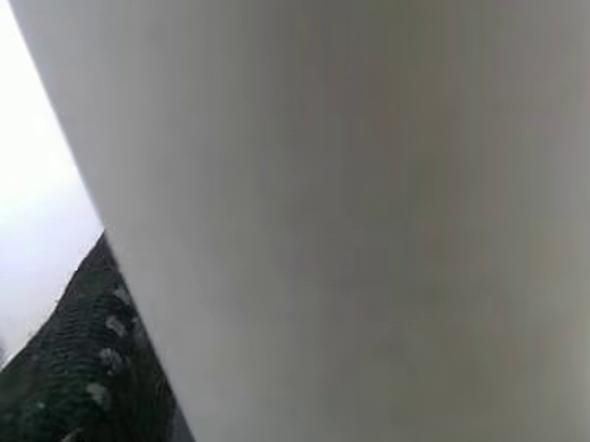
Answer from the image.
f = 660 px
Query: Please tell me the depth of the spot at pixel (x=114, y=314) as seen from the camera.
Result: ~0.067 m
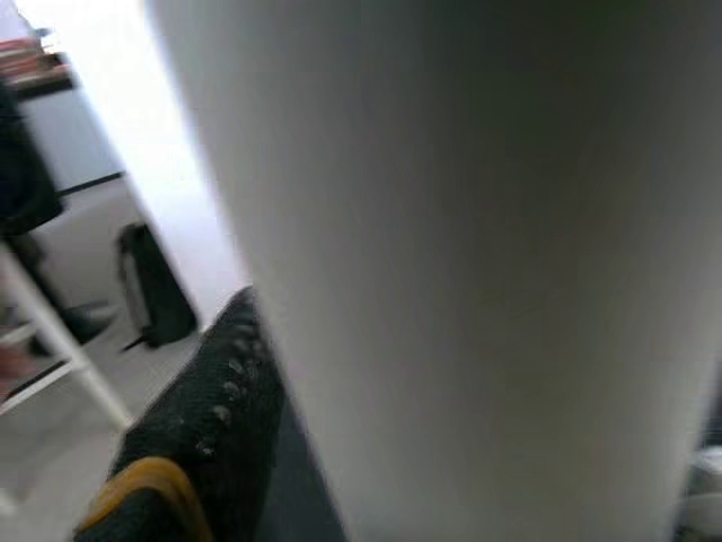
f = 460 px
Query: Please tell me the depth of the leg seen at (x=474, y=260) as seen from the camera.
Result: ~0.046 m
